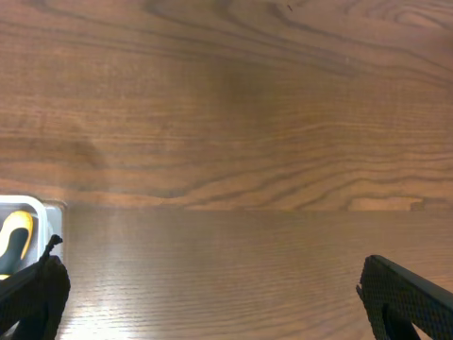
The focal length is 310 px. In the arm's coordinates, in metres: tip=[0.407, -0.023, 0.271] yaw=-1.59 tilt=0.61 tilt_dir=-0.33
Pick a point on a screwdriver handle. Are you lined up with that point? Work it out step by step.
Screwdriver handle: at (11, 244)
Going straight down, the gripper lands at: (164, 231)
Error right in the picture ≈ -0.154 m
Error up in the picture ≈ -0.010 m
Picture right, in the arm's axes = (cos(yaw), sin(yaw)) = (cos(-1.59), sin(-1.59)) = (-0.019, -1.000)
Picture up, in the arm's axes = (-sin(yaw), cos(yaw)) = (1.000, -0.019)
Move = error right × picture right + error up × picture up = -0.154 × (-0.019, -1.000) + (-0.010) × (1.000, -0.019) = (-0.007, 0.154) m
Target = tip + move = (0.407, -0.023) + (-0.007, 0.154) = (0.400, 0.131) m
Distance to move = √((-0.007)² + 0.154²) = 0.154 m
Lined up (within 0.02 m)? 0.154 ≥ 0.02, so no
